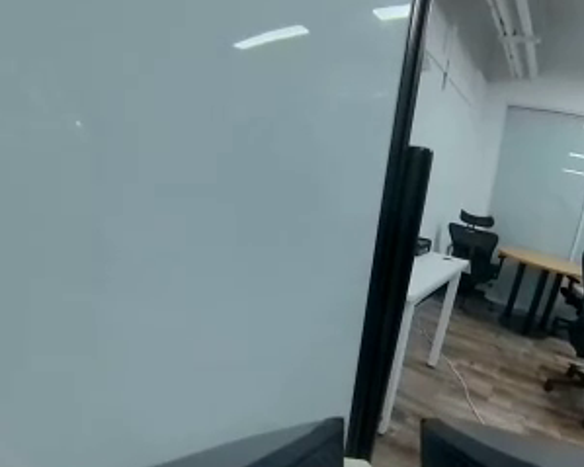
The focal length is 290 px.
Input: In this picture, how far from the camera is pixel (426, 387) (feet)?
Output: 4.9
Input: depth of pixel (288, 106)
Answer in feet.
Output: 0.4
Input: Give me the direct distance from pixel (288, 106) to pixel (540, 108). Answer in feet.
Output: 13.0
